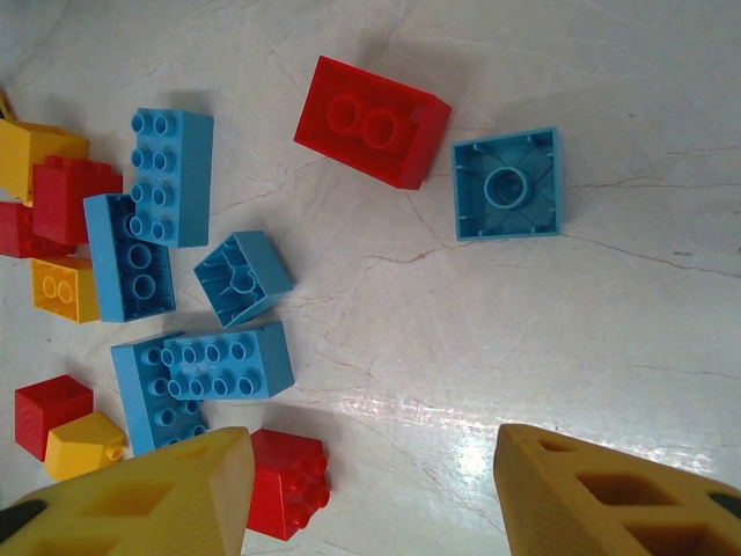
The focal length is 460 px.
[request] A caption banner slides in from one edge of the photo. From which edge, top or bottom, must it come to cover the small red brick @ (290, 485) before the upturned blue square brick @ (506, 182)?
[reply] bottom
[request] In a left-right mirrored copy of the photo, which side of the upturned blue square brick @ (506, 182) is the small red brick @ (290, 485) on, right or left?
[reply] right
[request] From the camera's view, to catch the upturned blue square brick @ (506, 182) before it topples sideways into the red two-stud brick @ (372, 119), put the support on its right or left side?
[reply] left
